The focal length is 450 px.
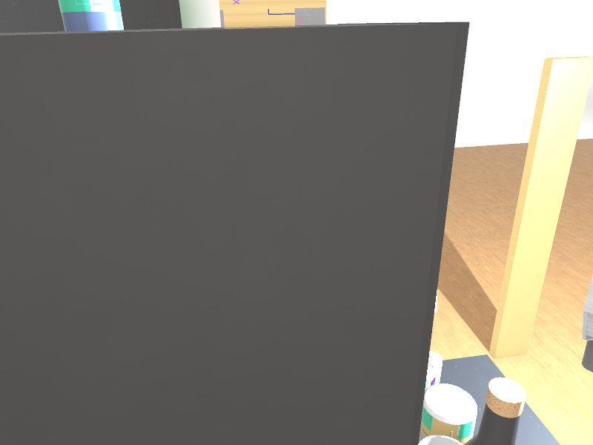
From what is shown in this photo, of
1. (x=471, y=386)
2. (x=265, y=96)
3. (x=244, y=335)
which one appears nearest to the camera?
(x=265, y=96)

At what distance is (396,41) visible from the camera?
0.221 m

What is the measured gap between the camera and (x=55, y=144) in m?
0.223

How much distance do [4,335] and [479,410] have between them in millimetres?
723

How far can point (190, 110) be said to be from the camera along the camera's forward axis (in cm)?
22.3

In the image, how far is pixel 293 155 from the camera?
0.238 meters

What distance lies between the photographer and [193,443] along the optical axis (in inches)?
12.35

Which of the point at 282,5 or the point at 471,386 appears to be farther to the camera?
the point at 471,386

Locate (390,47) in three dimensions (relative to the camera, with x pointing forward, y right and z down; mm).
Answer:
(221, 46, -86)

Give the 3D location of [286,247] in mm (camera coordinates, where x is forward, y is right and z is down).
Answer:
(260, -6, 14)

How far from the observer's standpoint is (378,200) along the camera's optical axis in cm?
25.4

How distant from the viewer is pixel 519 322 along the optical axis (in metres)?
1.959

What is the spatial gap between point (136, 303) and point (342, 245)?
0.415 ft

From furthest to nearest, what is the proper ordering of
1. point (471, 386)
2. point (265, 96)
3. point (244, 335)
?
point (471, 386) → point (244, 335) → point (265, 96)

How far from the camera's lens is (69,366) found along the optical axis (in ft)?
0.908

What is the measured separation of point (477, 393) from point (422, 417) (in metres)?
0.205

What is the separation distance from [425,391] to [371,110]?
531mm

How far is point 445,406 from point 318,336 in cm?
42.1

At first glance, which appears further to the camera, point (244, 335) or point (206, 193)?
point (244, 335)

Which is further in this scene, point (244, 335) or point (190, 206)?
point (244, 335)

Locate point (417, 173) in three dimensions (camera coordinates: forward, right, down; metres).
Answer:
(0.250, 0.068, -0.027)

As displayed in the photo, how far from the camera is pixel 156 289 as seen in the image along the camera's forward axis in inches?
10.31

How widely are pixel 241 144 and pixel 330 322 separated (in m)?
0.127
